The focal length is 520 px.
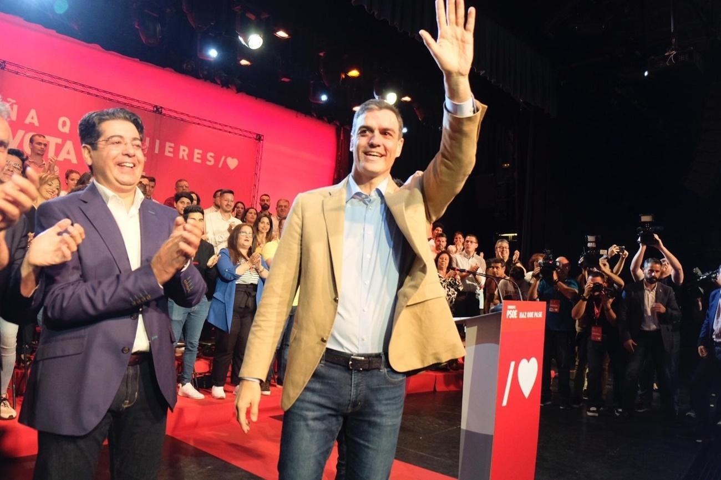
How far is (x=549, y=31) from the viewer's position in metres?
8.44

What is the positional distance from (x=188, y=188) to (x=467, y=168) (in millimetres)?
6635

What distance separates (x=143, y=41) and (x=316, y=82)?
3.42 m

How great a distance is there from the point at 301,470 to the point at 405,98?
8932 millimetres

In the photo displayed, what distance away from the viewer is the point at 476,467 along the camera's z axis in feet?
8.06

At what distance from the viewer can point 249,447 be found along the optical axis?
12.7 feet

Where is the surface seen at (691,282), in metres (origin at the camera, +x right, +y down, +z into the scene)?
(4.30, 0.56, 6.73)

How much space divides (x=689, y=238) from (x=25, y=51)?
35.1ft

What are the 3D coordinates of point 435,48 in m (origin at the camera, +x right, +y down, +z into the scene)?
(0.22, -0.55, 1.48)

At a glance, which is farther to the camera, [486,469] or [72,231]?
[486,469]

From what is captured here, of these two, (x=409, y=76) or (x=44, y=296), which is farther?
(x=409, y=76)

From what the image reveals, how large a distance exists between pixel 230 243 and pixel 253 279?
1.49ft

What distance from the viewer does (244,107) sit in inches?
401

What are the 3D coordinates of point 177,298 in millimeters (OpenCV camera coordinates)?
(-624, 199, 1765)

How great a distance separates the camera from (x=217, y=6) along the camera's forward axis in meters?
7.22

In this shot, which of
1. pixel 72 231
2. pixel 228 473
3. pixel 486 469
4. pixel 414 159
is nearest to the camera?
pixel 72 231

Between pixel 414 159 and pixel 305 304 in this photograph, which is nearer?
pixel 305 304

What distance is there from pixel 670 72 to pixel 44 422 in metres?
8.44

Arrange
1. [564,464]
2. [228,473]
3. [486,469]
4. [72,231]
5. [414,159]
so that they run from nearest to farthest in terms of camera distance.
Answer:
[72,231], [486,469], [228,473], [564,464], [414,159]

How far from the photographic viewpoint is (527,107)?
31.6 ft

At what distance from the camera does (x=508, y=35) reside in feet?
25.9

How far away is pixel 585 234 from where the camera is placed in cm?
965

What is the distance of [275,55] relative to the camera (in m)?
8.81
